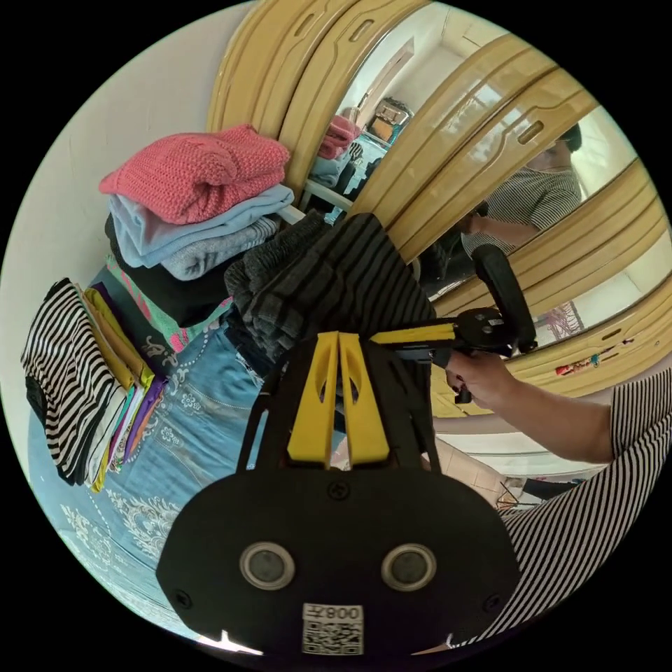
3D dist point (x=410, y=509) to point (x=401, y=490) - 0.6 cm
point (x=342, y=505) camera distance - 4.3 cm
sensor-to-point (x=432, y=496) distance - 4.4 cm
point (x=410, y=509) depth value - 4.1 cm
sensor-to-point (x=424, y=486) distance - 4.7 cm
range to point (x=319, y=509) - 4.2 cm
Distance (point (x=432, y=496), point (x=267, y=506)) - 4.7 cm
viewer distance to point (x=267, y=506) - 4.2 cm
